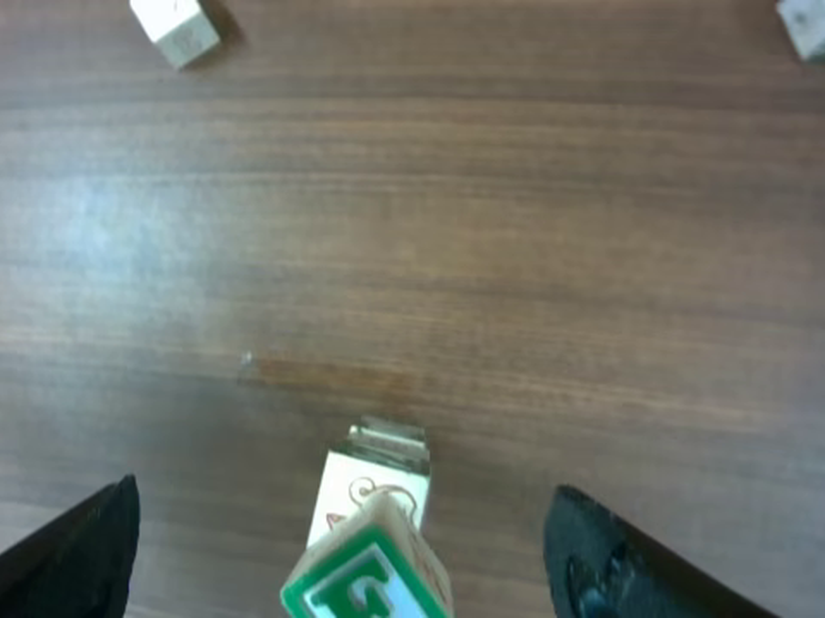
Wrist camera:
Looking at this photo, what's the depth of the pale wooden cube @ (193, 43)? Use a full sentence.
Answer: The z-distance from the camera to the pale wooden cube @ (193, 43) is 30.6 centimeters.
Do you need to move left to be aligned with the pale wooden cube @ (193, 43)?
Answer: Yes.
